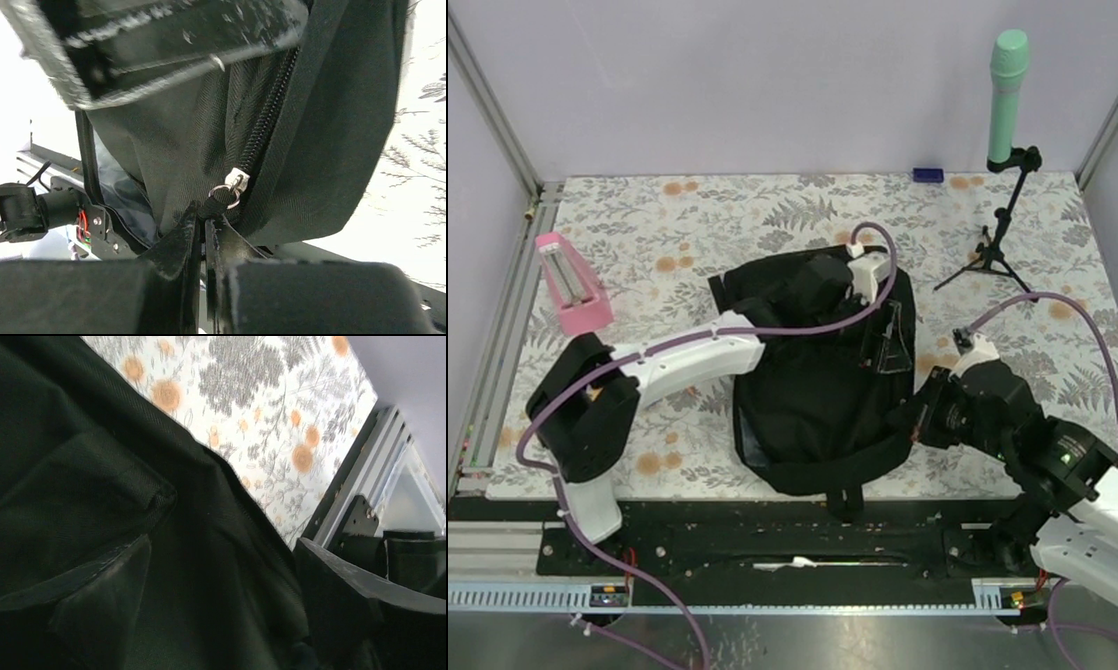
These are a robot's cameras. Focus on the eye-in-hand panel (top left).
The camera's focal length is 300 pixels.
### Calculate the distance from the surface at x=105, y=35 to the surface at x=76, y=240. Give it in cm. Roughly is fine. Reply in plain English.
I'd say 55 cm.

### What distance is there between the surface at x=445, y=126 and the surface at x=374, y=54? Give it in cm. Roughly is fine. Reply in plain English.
About 7 cm apart.

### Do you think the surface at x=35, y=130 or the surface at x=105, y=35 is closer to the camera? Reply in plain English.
The surface at x=105, y=35 is closest.

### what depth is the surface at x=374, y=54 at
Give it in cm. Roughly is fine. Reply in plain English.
22 cm, roughly.

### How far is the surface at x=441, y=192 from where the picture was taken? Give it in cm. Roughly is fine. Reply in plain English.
Around 22 cm.

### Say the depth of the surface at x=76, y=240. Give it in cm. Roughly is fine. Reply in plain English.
Close to 56 cm.

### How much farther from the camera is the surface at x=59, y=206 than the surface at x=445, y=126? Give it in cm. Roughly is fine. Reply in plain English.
About 27 cm further away.

